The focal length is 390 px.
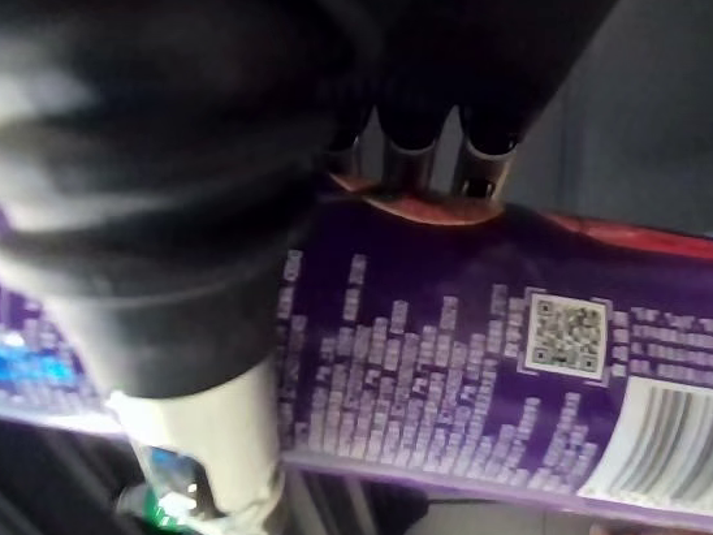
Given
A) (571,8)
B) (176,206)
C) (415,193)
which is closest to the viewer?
(176,206)

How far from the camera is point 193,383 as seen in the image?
2.29 inches

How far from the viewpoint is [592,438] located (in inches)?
3.17

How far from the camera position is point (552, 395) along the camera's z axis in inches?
3.10

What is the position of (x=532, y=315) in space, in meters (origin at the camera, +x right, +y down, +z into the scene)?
(0.036, 0.010, 0.081)

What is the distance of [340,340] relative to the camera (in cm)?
8.0

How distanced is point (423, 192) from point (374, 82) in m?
0.03

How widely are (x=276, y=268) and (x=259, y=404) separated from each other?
0.02 meters

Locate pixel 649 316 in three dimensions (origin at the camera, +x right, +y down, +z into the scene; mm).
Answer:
(61, 10, 84)

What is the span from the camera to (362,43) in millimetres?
61

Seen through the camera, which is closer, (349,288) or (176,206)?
(176,206)

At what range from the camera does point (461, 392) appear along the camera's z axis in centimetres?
7.9

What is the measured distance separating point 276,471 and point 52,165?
6.3 cm

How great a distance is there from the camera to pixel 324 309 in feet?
0.26

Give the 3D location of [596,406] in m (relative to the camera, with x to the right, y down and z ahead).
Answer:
(0.048, 0.028, 0.079)

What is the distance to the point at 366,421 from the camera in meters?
0.08

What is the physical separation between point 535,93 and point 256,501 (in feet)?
0.32

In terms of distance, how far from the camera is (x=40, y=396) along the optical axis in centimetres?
8.2

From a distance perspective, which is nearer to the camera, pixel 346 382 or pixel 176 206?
pixel 176 206

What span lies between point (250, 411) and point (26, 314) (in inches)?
2.10

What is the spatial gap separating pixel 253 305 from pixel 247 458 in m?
0.03

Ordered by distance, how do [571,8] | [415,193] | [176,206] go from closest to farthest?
[176,206], [571,8], [415,193]
